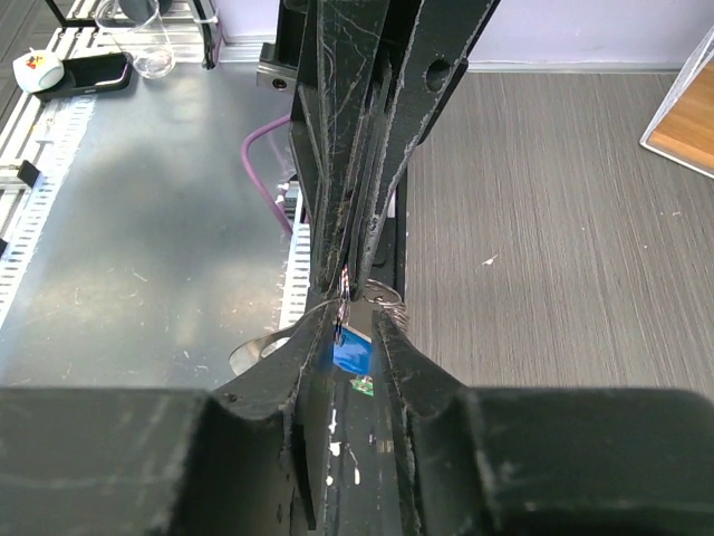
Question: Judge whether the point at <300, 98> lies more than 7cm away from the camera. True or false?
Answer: true

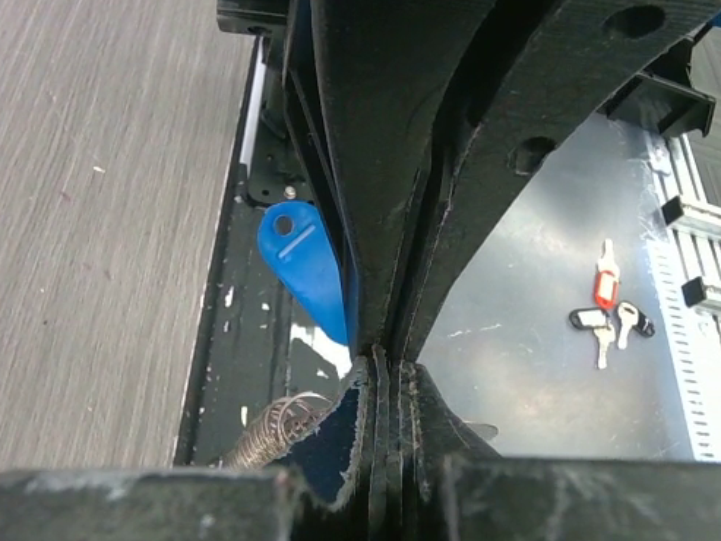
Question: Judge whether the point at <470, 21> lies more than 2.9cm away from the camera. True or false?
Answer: true

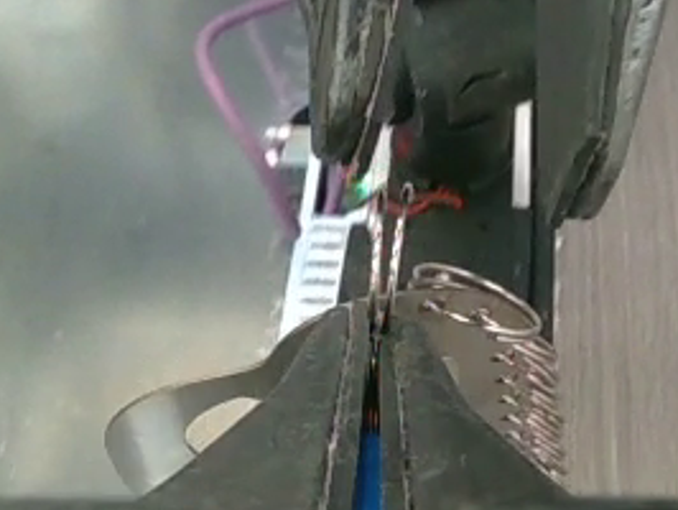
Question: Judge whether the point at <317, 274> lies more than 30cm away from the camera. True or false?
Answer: true

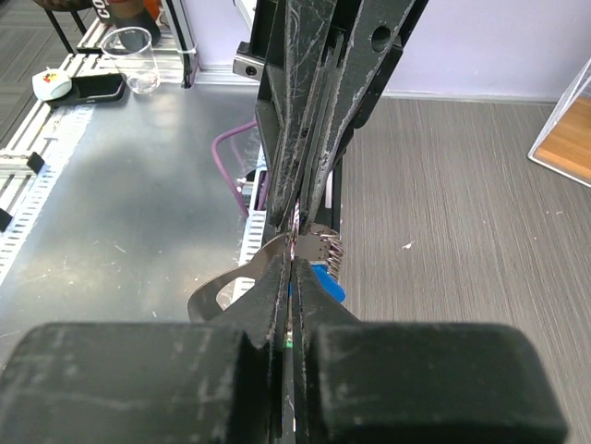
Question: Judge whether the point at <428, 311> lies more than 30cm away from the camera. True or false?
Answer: true

